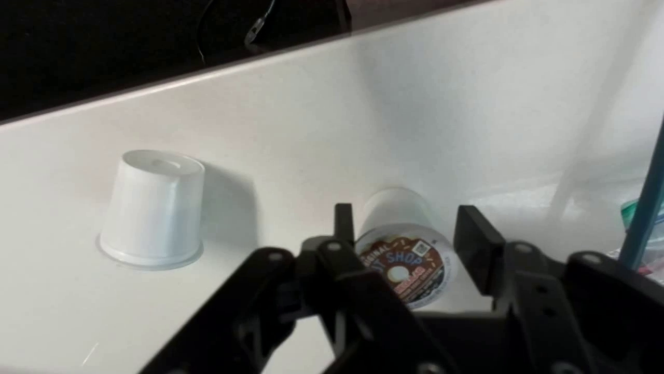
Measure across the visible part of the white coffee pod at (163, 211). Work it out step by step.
Physical span: about 3.9 cm
Opposite edges: (111, 197), (199, 221)
Span in pixels = sqrt((199 - 111)^2 + (221 - 197)^2) = 91 px
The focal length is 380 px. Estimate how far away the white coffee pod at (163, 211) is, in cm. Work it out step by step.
Depth = focal length * physical span / span in pixels = 380 * 3.9 / 91 = 16.3 cm
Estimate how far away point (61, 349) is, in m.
0.260
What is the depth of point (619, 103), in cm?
17.6
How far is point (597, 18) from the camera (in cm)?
16.1
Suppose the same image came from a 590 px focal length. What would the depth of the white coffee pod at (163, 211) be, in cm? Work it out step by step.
Depth = focal length * physical span / span in pixels = 590 * 3.9 / 91 = 25.3 cm
